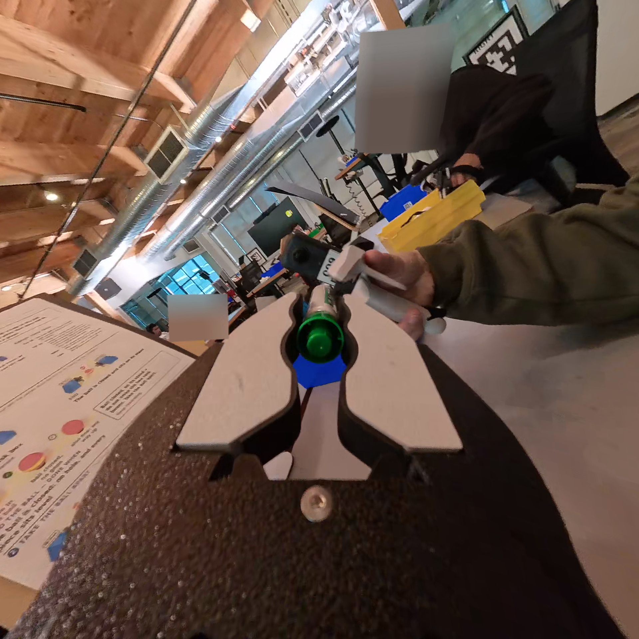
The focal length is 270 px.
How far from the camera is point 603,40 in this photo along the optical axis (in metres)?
2.538

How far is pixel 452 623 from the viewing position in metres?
0.037

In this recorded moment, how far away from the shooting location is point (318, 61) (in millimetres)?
4556

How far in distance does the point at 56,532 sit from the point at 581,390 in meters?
0.527

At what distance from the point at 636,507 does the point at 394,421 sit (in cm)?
26.8

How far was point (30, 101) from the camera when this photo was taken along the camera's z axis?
2.524m

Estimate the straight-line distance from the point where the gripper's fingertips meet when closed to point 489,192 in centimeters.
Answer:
102.6

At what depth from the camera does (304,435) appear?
1.651ft

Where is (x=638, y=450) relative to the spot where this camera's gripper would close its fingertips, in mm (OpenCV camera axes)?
(257, 116, 73)

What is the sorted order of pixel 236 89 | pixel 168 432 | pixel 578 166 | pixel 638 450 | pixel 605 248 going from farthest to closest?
pixel 236 89 > pixel 578 166 > pixel 605 248 > pixel 638 450 > pixel 168 432

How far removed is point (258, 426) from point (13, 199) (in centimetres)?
547.1

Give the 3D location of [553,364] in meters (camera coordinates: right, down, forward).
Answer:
(0.274, 0.053, 0.313)

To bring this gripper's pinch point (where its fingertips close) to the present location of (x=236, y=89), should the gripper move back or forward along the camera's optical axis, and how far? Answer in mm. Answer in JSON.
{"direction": "forward", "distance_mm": 2941}

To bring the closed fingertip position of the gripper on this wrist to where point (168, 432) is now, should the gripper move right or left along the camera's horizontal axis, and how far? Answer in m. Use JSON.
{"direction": "left", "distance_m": 0.036}

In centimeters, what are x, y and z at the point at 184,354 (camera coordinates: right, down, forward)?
(-23.1, 6.0, 45.9)

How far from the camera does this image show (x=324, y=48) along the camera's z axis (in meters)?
4.422

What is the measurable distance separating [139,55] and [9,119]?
144.4 cm

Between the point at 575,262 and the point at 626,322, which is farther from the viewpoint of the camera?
the point at 626,322

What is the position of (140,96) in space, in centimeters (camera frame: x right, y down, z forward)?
(-170.1, -212.1, 254.4)

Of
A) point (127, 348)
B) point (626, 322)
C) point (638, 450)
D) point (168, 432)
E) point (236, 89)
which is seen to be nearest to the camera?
point (168, 432)

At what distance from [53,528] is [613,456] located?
0.497 m

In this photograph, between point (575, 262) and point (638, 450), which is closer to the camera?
point (638, 450)

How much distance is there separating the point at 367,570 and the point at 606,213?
0.371 m

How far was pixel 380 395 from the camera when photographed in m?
0.075

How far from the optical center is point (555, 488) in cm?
22.8

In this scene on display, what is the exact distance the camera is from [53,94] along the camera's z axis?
267.1 centimetres

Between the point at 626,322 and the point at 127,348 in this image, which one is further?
the point at 127,348
